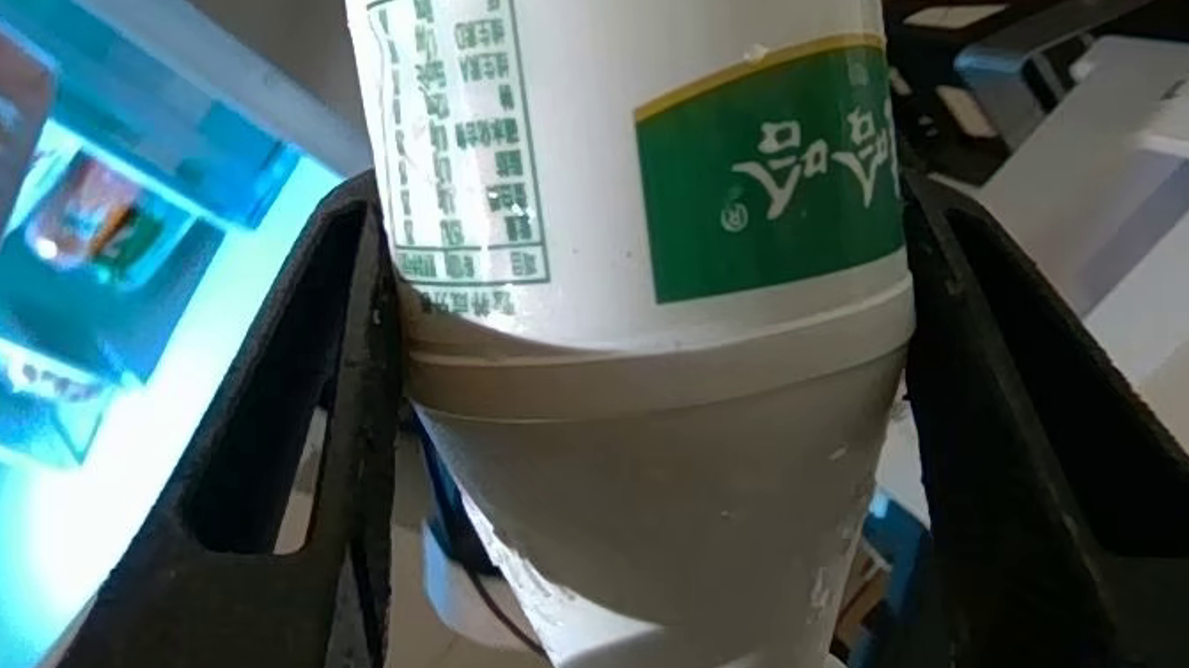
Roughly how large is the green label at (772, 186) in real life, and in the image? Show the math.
Real size: about 2.0 cm
Opposite edges: (752, 63), (788, 282)
Apparent size = sqrt((788 - 752)^2 + (282 - 63)^2) = 222 px
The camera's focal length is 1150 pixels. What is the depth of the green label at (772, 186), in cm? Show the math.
Depth = focal length * real size / apparent size = 1150 * 2.0 / 222 = 10.4 cm
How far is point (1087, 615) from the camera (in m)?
0.080
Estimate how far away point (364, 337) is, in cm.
10.7
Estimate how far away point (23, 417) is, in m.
1.061
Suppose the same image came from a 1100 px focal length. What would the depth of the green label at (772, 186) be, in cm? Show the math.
Depth = focal length * real size / apparent size = 1100 * 2.0 / 222 = 9.9 cm
